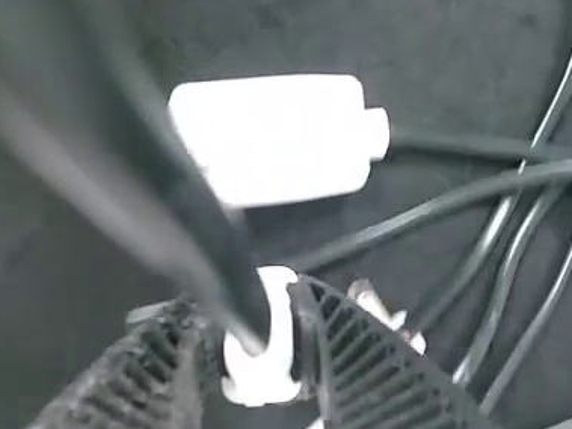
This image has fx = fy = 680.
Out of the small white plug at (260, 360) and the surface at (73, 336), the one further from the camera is the surface at (73, 336).
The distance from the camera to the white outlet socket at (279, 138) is 17.2 cm.
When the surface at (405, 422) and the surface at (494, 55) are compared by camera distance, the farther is the surface at (494, 55).
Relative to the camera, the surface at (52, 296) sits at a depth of 18.1 cm.
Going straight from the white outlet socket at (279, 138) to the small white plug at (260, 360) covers 6.8 cm.
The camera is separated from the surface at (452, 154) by 19.6 cm.
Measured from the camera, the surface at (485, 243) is 19.5 cm away.
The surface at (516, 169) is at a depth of 19.9 cm.
